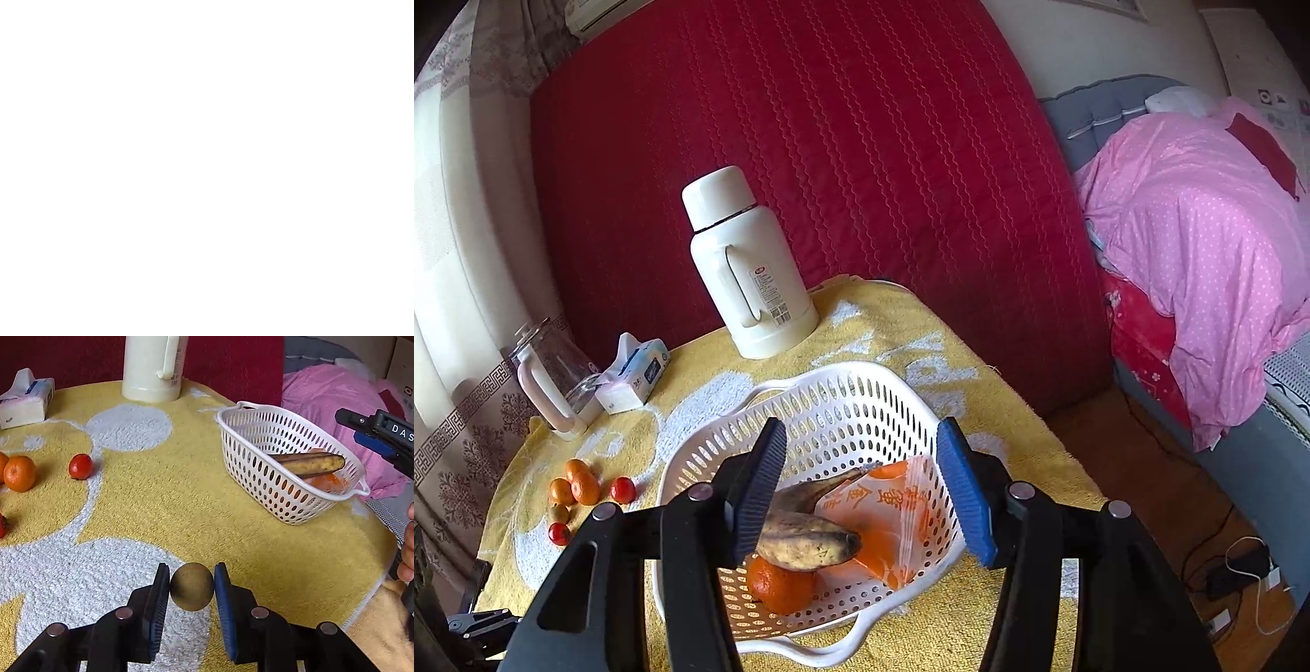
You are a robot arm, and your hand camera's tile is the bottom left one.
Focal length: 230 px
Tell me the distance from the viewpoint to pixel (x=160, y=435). 31.5 centimetres
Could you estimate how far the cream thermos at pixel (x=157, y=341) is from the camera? 32.4 centimetres
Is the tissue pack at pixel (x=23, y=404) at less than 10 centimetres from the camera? no
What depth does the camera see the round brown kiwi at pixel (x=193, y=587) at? 10.4 centimetres
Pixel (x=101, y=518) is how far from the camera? 19.4 centimetres
